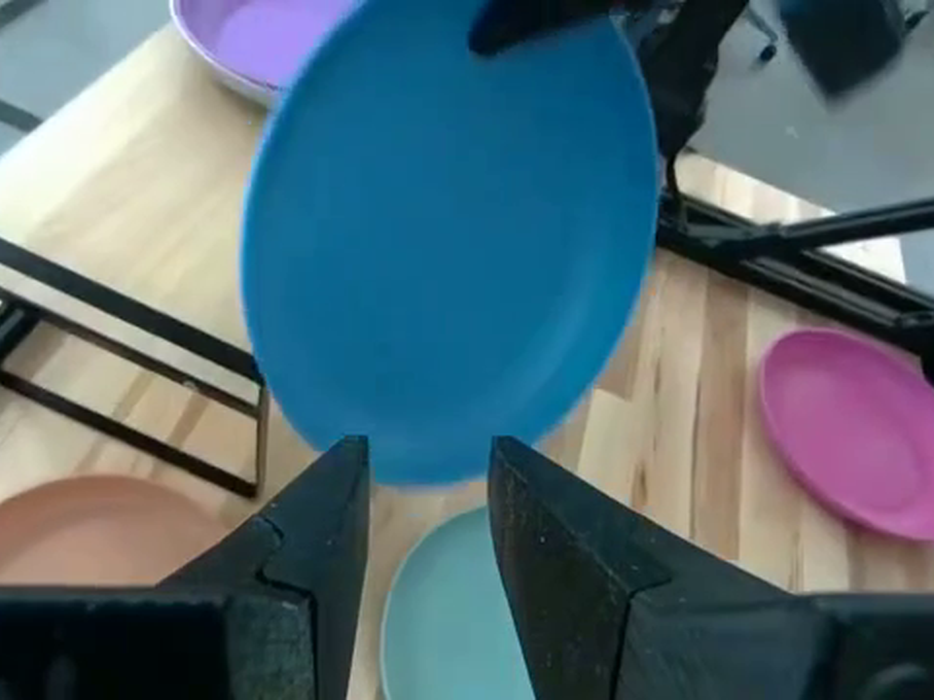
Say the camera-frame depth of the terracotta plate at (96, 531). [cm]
about 38.7 cm
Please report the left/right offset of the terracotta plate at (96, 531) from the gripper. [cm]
left 18.6 cm
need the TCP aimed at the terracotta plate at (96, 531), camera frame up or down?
down
